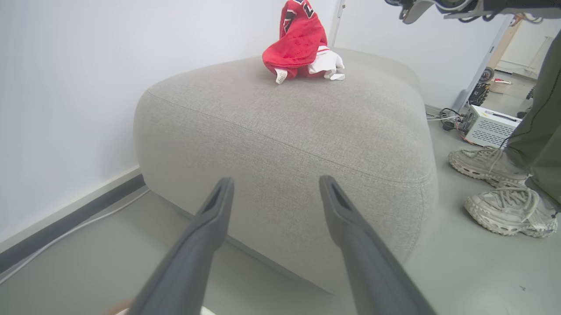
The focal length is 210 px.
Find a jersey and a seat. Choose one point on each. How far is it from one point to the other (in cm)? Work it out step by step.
Jersey: pixel (298, 40), depth ≈ 38.9 cm
Seat: pixel (285, 122), depth ≈ 31.3 cm
Gap in the image plane ≈ 17.0 cm
Depth gap = 38.9 - 31.3 = 7.6 cm
Straight-line distance = √(gap in the image plane² + depth gap²) = √(17.0² + 7.6²) = 18.6 cm
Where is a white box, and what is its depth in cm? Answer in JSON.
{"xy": [488, 127], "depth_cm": 109.7}
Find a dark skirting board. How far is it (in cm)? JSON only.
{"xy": [68, 221], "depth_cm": 49.0}
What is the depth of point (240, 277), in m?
0.466
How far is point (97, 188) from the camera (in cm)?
53.4
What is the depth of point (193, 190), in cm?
39.0
